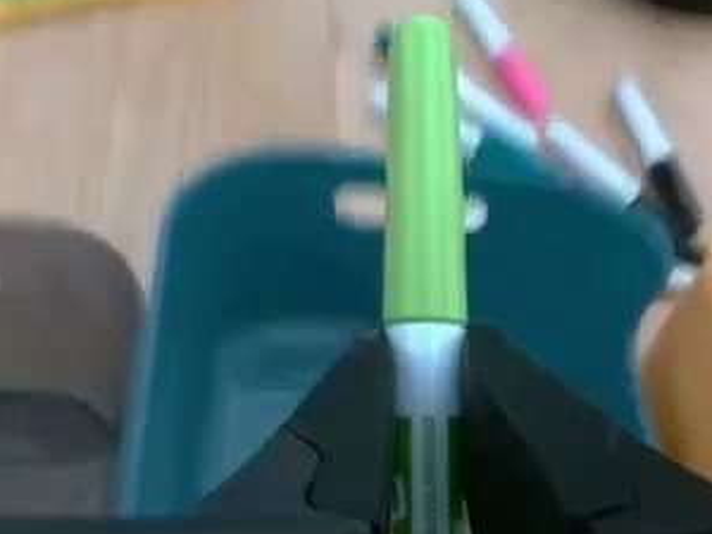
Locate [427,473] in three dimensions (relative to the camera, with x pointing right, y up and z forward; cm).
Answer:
(0.8, -2.4, 9.1)

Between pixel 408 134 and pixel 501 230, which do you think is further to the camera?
pixel 501 230

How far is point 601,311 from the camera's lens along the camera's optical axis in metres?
0.234

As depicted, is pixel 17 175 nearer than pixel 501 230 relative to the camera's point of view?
No

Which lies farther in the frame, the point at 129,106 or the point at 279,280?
the point at 129,106

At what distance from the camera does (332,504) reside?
0.061 metres

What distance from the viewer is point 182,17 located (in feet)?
1.150

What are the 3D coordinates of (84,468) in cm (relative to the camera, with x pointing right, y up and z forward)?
(-8.2, -6.0, 23.2)

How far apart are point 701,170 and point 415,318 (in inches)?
12.30

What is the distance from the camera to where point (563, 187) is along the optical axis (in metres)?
0.231

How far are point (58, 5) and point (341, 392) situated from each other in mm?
315

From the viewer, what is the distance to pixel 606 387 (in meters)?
0.237

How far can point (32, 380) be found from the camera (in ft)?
0.765

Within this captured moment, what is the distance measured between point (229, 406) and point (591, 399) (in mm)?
114

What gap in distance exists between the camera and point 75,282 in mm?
196

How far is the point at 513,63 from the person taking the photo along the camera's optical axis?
0.365 meters

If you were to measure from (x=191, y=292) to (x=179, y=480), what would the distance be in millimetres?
54

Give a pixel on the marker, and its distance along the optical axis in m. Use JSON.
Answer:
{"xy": [425, 249], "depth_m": 0.100}
